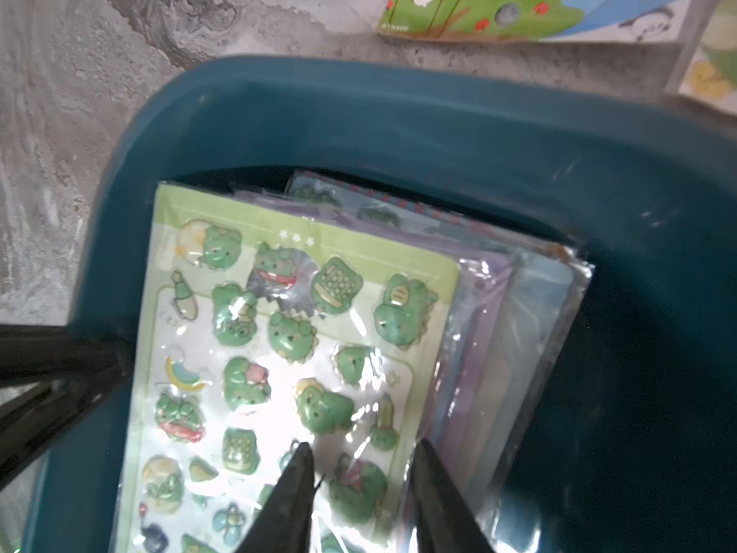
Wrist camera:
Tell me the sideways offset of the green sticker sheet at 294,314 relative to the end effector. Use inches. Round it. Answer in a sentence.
That's 1 in left.
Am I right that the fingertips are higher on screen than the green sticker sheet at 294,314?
No.
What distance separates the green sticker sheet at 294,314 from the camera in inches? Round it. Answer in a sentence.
I'd say 4 in.
